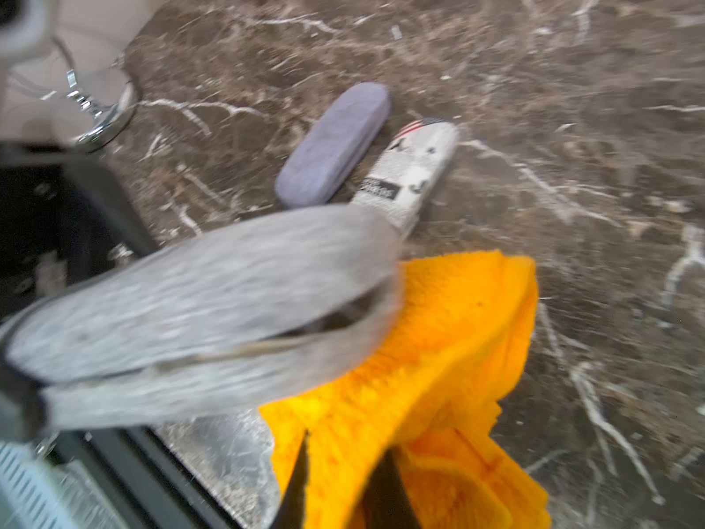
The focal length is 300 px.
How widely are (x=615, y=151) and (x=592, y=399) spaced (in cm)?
20.8

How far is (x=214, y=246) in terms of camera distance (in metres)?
0.062

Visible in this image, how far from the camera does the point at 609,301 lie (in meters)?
0.242

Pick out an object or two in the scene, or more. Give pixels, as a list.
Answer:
- orange cloth (462, 330)

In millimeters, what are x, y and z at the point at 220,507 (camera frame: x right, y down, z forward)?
(-113, 193, 251)

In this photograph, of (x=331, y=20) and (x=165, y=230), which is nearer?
(x=165, y=230)

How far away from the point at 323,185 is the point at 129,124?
1.229 ft

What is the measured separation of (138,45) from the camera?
0.516 m

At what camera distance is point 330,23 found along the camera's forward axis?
1.384 ft

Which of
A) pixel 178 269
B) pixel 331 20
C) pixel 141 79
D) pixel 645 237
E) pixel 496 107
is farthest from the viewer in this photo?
pixel 141 79

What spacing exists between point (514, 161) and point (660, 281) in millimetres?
147

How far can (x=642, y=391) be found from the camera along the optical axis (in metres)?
0.220

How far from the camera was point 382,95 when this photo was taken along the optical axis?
0.316 m

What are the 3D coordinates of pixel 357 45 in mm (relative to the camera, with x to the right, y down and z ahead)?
(5, -274, 395)

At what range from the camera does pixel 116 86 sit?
1.505 ft

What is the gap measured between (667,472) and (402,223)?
0.788 feet

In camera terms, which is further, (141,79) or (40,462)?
(141,79)

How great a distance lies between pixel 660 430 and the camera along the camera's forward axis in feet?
0.692
